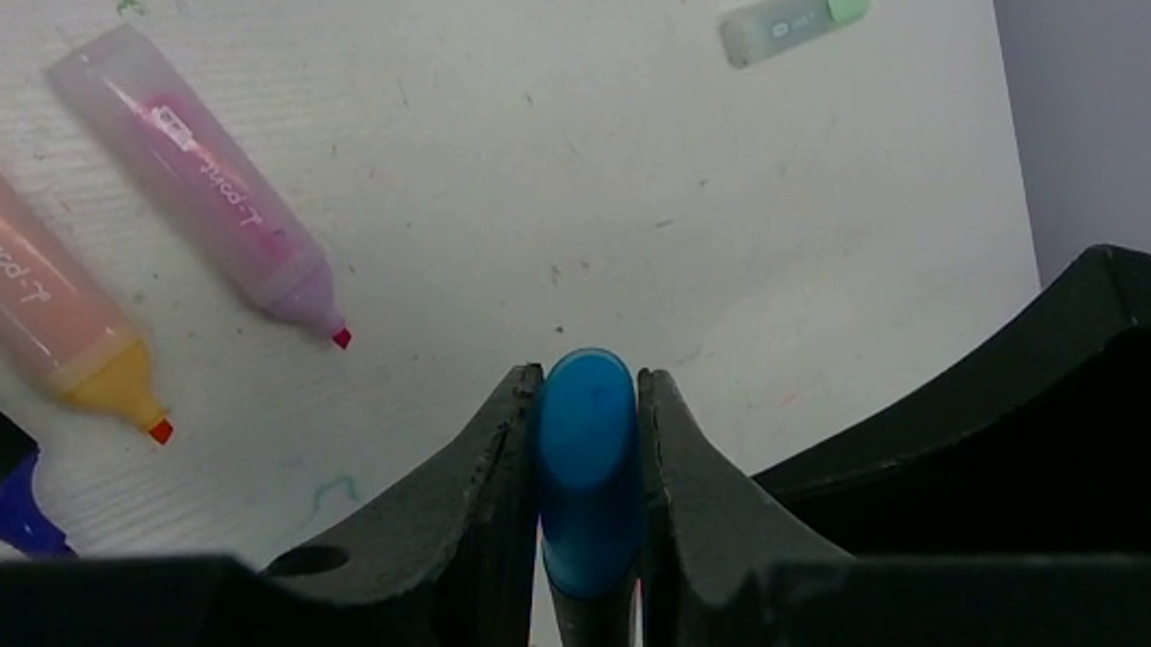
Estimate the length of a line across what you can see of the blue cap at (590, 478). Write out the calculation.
Real size ≈ 4.0 cm
Endpoints: (584, 349), (596, 595)
Size in pixels = √((596 - 584)² + (595 - 349)²) = 246 px
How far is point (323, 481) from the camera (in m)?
0.249
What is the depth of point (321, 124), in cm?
25.6
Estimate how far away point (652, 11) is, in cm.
36.4
